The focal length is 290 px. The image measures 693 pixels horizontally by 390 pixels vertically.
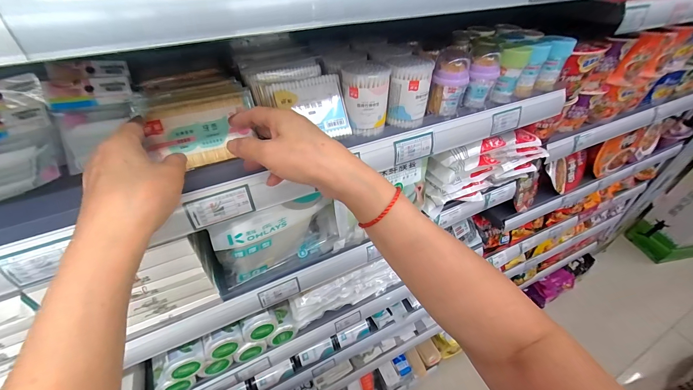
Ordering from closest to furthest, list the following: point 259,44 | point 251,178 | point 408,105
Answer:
point 251,178 < point 408,105 < point 259,44

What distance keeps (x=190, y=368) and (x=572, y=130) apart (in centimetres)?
94.5

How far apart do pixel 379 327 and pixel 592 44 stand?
2.564ft

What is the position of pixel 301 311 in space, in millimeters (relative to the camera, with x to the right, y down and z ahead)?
(-86, 221, 559)

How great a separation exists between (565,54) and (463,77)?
0.726ft

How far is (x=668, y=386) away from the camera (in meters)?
1.41

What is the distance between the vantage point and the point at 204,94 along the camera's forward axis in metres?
0.34

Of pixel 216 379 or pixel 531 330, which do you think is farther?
pixel 216 379

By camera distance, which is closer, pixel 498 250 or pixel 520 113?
pixel 520 113

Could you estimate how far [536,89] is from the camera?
50.0 cm

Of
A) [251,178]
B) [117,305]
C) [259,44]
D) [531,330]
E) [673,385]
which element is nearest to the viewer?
[117,305]

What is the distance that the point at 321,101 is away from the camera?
0.34 meters

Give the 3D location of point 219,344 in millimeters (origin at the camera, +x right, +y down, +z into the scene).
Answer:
(-216, 254, 497)

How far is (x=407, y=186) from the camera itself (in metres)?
0.45

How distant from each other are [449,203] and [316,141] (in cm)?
39.3

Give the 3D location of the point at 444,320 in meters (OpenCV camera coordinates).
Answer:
(0.088, 0.113, 0.262)

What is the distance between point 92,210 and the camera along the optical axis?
188 mm

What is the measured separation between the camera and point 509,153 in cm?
56.4

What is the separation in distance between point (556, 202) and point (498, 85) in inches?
26.98

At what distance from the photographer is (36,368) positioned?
14.6 cm

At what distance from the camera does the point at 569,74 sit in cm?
52.3
